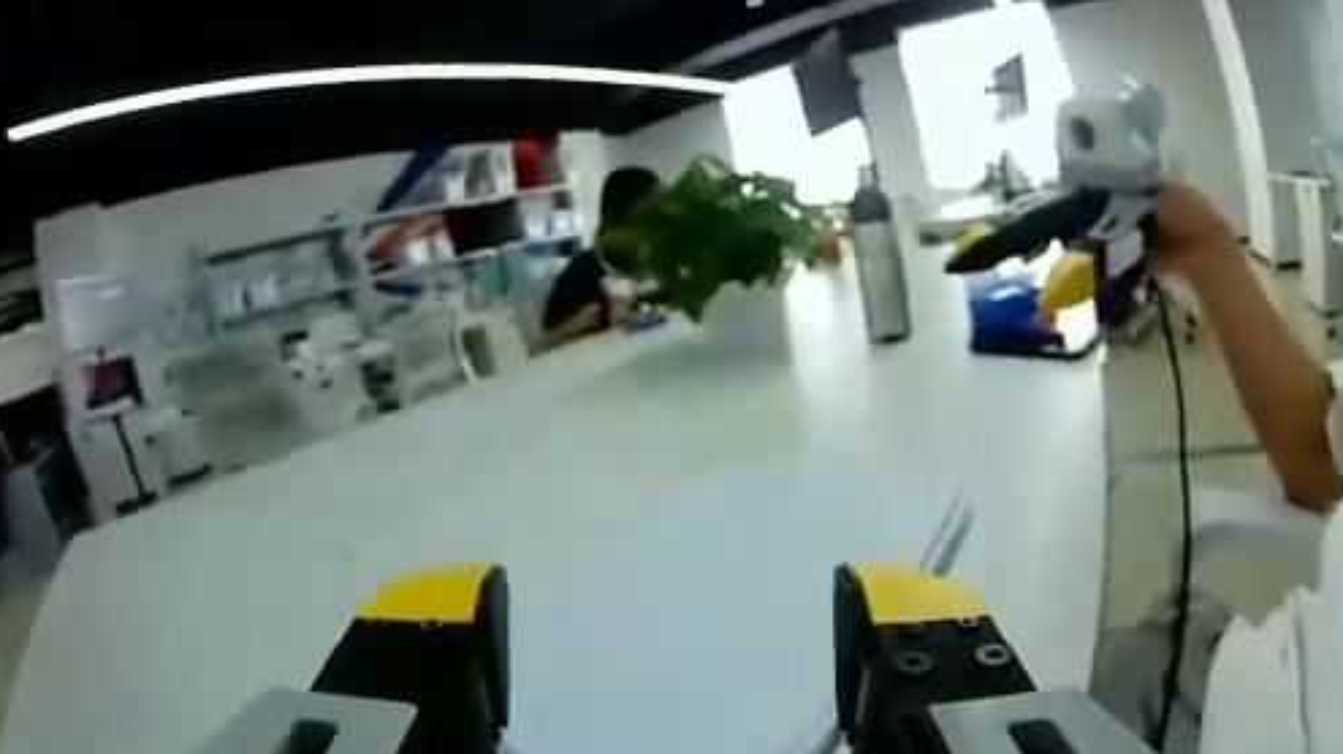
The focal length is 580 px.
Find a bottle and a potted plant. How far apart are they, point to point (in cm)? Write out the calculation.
Bottle: pixel (885, 269), depth ≈ 81.1 cm
Potted plant: pixel (717, 250), depth ≈ 87.4 cm
Difference across the image ≈ 25.1 cm
Depth difference = 87.4 − 81.1 = 6.3 cm
Total distance = √(difference across the image² + depth difference²) = √(25.1² + 6.3²) = 25.9 cm
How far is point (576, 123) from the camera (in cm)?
652.1
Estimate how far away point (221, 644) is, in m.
0.317
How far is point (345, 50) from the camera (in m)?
3.192
